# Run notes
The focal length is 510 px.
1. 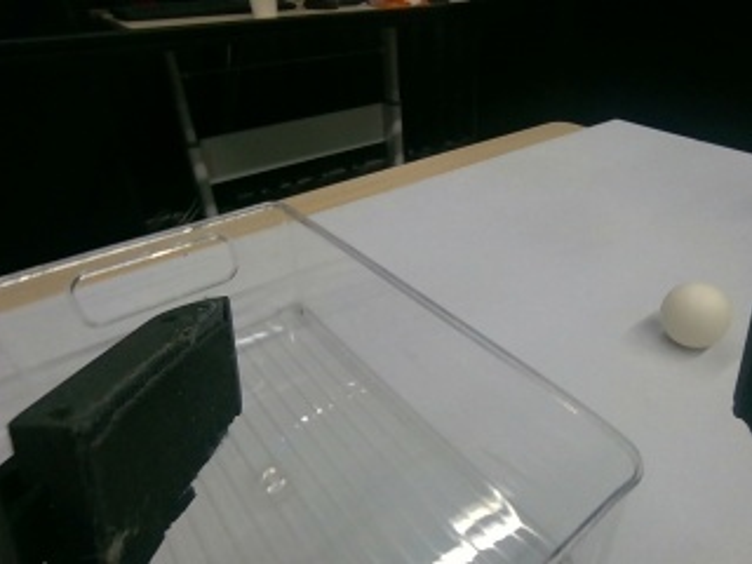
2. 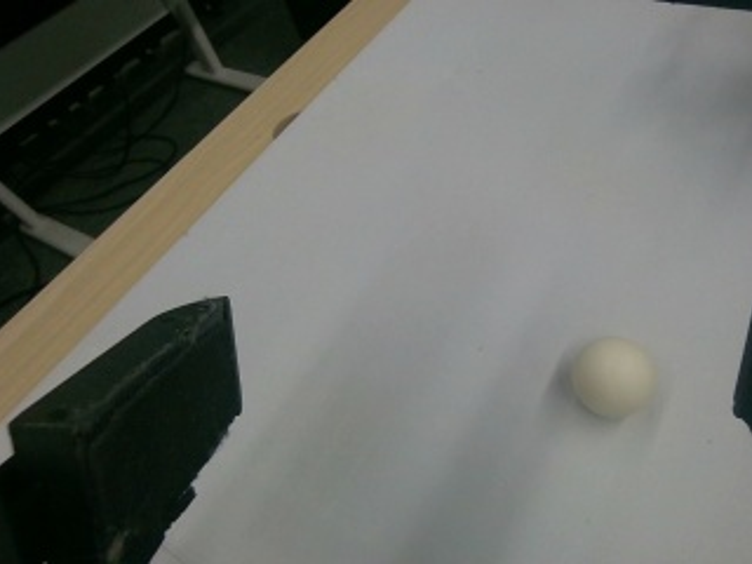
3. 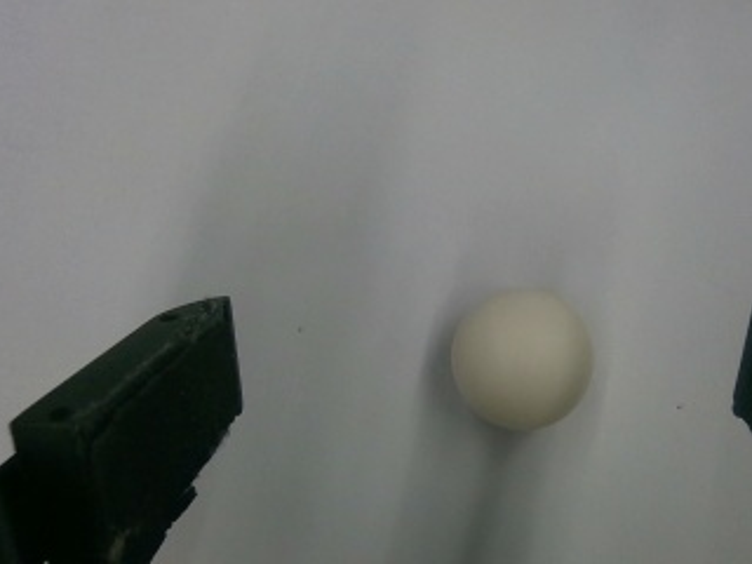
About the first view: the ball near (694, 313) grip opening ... 41 mm
